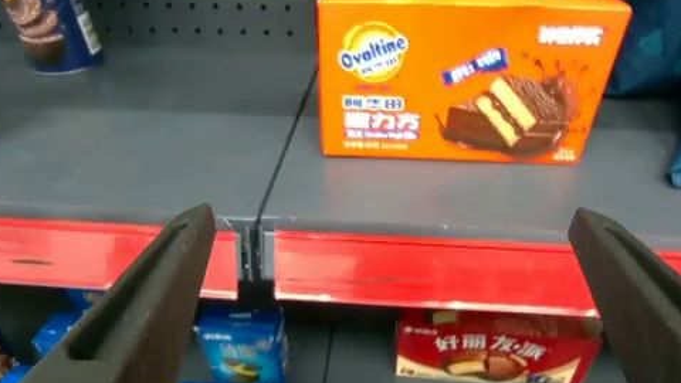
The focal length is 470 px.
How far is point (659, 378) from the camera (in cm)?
8.7
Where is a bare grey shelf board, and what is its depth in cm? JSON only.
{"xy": [129, 141], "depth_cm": 34.3}
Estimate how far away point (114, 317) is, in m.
0.085
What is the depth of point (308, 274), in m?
0.275
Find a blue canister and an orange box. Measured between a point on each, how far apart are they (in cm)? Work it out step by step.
Blue canister: at (50, 17), depth ≈ 40.0 cm
Orange box: at (467, 67), depth ≈ 29.1 cm
Offset in the image plane ≈ 34.7 cm
Depth offset = 40.0 - 29.1 = 10.9 cm
Total distance = √(offset in the image plane² + depth offset²) = √(34.7² + 10.9²) = 36.4 cm
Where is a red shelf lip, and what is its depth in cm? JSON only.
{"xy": [338, 268], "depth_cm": 27.4}
